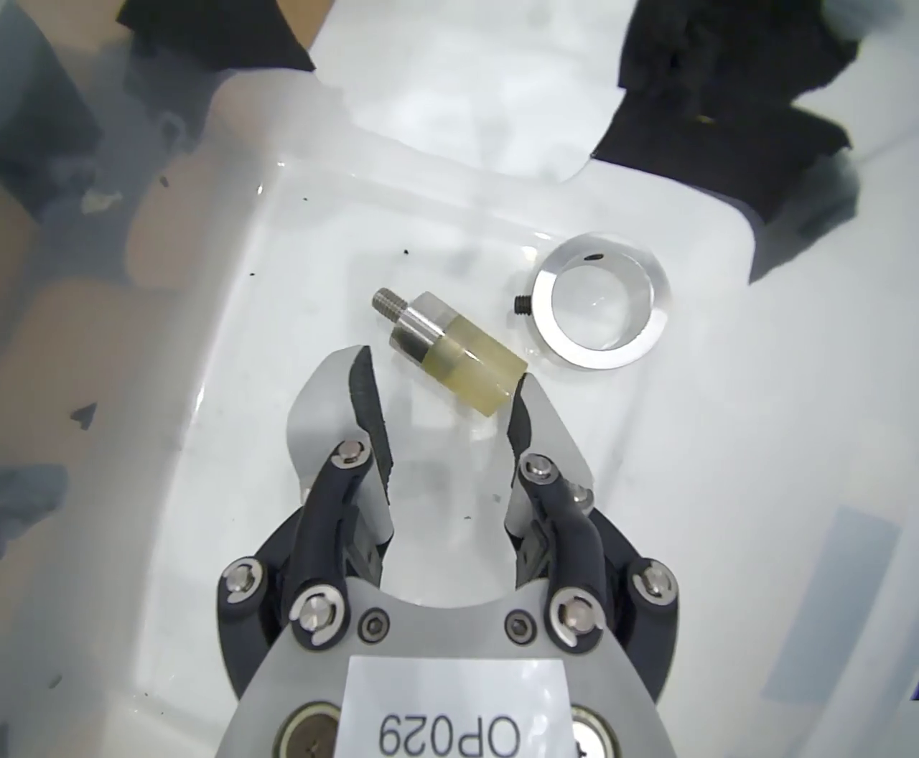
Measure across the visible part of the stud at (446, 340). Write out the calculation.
Physical size ≈ 2.4 cm
Opposite edges: (424, 371), (463, 317)
Size in pixels = √((463 - 424)² + (371 - 317)²) = 67 px
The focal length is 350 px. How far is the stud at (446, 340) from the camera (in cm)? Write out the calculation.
Distance from the camera = focal length · physical size / size in pixels = 350 · 2.4 / 67 = 12.5 cm
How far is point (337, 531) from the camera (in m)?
0.07
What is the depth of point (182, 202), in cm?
11.0
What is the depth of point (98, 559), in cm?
12.0
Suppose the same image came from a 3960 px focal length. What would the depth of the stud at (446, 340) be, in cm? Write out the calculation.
Distance from the camera = focal length · physical size / size in pixels = 3960 · 2.4 / 67 = 141.9 cm
